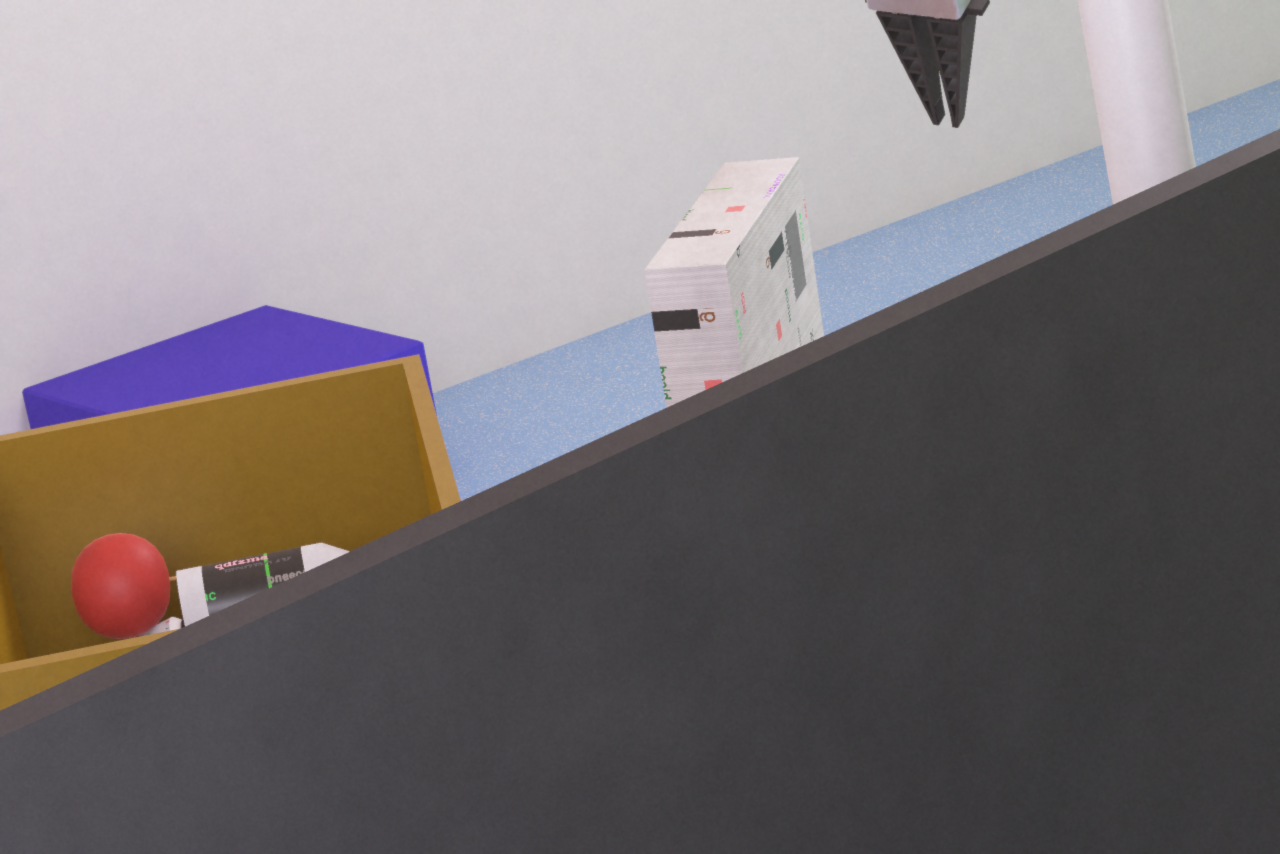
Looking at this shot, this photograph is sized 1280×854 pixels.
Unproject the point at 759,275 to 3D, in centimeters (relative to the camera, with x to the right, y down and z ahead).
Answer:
(7.7, -9.7, 215.8)

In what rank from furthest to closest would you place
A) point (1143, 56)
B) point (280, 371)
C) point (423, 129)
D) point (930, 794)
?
1. point (423, 129)
2. point (280, 371)
3. point (1143, 56)
4. point (930, 794)

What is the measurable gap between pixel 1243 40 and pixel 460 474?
73.72 inches

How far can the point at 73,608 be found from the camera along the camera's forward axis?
2189 millimetres

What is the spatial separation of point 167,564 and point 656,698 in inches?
35.14

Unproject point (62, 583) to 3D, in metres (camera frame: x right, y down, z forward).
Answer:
(-0.375, 0.102, 2.182)

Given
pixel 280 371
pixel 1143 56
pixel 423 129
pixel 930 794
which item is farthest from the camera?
pixel 423 129

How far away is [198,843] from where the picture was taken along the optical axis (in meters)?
1.21

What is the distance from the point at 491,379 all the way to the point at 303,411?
9.190ft

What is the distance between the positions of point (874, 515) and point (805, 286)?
86.6cm

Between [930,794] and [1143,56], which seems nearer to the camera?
[930,794]

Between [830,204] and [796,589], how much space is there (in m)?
3.95

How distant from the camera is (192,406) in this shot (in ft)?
7.08

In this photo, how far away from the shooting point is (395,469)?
2.19 meters

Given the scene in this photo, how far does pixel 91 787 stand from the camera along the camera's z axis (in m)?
1.18

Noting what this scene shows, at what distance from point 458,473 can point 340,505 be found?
2.42 metres

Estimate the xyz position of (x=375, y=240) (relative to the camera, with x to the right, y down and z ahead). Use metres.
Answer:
(-0.382, -0.269, 4.843)

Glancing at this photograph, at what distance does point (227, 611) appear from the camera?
4.021ft

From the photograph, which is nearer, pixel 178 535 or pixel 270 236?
pixel 178 535

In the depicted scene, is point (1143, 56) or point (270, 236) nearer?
point (1143, 56)

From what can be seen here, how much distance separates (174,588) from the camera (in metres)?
2.19

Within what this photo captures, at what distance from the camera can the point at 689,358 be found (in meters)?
2.11

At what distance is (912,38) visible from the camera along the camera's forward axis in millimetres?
2501
